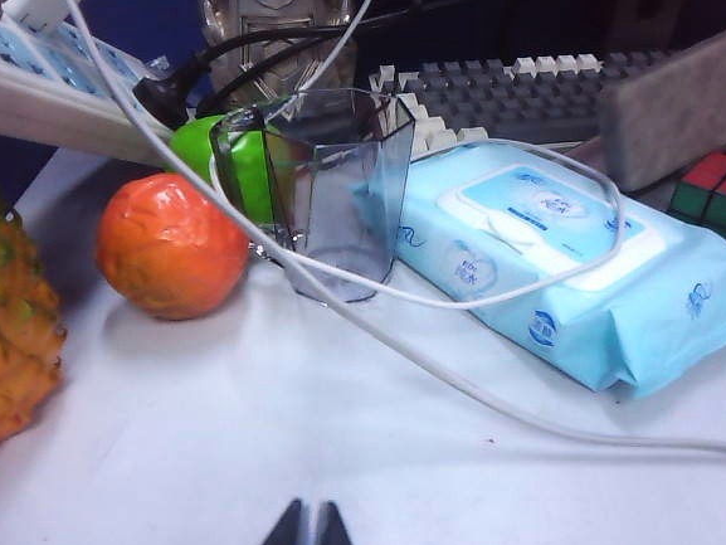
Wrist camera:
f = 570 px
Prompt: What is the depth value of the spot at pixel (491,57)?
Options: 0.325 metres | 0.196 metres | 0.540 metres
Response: 0.540 metres

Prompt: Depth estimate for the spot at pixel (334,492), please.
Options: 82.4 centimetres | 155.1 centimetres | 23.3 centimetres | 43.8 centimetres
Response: 23.3 centimetres

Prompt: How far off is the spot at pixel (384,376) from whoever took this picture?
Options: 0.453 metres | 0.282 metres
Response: 0.282 metres

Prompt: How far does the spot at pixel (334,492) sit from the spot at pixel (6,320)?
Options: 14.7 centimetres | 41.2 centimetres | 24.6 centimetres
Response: 14.7 centimetres

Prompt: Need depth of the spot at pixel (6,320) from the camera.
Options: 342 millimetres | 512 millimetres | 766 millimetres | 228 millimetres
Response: 228 millimetres

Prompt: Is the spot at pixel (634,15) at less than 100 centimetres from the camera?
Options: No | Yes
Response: Yes

